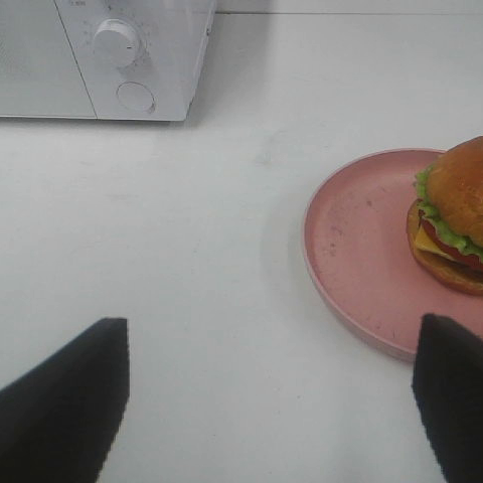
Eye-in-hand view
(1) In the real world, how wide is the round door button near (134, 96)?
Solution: 3.5 cm
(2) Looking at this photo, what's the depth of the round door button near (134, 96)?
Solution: 49.7 cm
